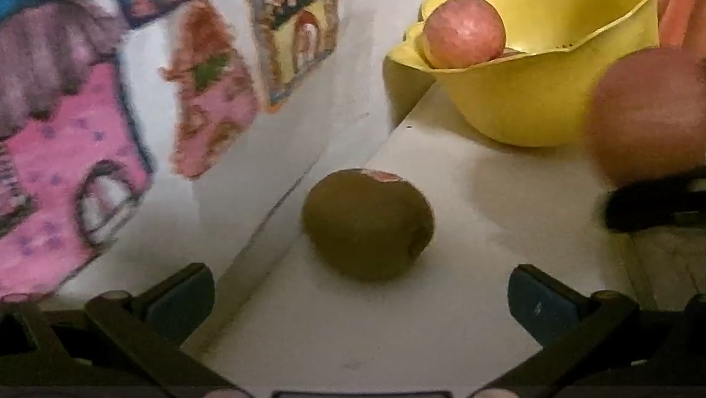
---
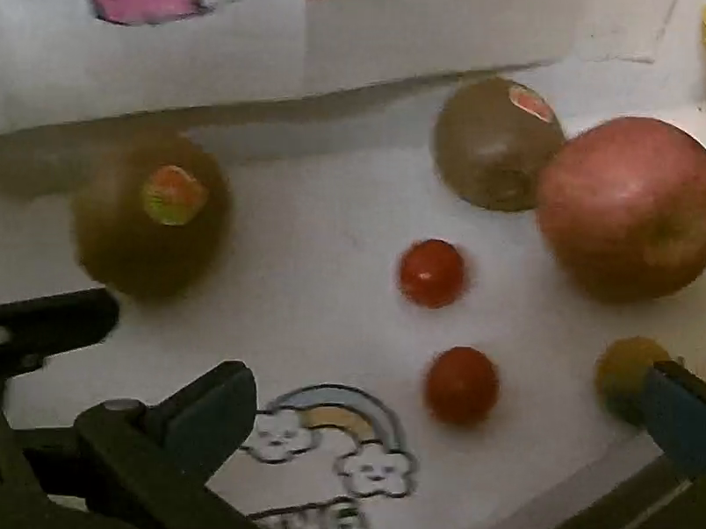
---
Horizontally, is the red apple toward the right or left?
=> right
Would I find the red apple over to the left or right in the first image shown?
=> right
